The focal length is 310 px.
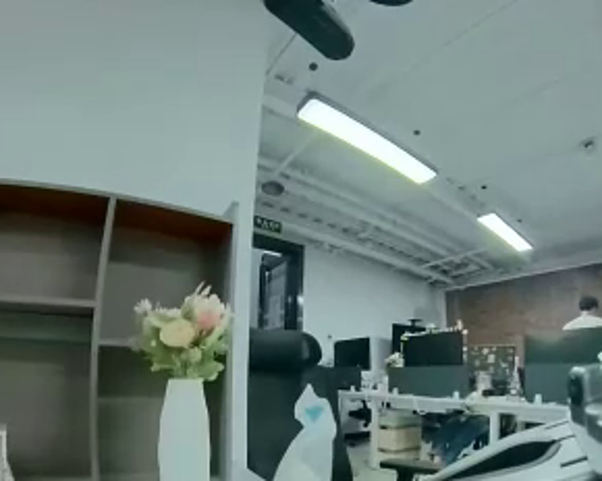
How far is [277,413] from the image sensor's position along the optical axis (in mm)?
956

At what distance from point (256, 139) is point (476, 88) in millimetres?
1911

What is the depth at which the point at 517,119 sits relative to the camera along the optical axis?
2.244 m

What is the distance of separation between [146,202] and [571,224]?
4.528 m

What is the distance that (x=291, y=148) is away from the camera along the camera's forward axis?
9.201 ft

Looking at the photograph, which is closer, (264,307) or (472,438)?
(472,438)

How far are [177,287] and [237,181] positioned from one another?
0.344 m

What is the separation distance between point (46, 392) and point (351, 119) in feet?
6.409

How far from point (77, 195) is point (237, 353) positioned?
0.485 m

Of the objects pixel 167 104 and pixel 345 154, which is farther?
pixel 345 154

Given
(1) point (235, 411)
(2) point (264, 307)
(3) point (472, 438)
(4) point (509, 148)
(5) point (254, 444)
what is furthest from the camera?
(2) point (264, 307)

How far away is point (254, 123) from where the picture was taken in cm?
99.1

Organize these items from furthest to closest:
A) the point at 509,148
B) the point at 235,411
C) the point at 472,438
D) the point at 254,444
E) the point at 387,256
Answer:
the point at 387,256, the point at 509,148, the point at 472,438, the point at 254,444, the point at 235,411

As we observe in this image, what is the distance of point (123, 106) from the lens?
773mm

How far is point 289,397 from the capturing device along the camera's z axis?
102.2cm

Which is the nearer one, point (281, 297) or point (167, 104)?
point (167, 104)

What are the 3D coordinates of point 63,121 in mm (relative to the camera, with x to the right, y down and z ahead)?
(-551, -326, 676)

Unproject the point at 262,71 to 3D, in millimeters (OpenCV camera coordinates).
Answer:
(-125, -589, 1101)

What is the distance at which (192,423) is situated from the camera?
351mm

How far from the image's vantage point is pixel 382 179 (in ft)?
10.272

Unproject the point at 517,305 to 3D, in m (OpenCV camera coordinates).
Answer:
(3.192, 0.753, 4.062)

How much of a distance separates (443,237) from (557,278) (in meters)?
1.830

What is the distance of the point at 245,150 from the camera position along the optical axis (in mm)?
936
